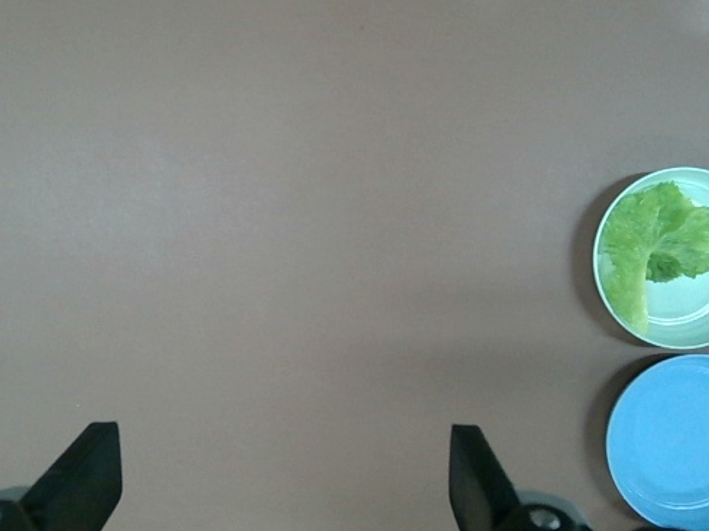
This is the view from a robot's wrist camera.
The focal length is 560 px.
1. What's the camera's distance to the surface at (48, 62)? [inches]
23.6 inches
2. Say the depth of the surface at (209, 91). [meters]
0.612 meters
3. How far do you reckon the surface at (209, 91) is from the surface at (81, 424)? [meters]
0.403 meters
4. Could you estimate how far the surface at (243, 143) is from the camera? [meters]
0.618 meters
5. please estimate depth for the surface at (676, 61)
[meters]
0.645 meters
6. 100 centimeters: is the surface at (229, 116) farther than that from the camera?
no
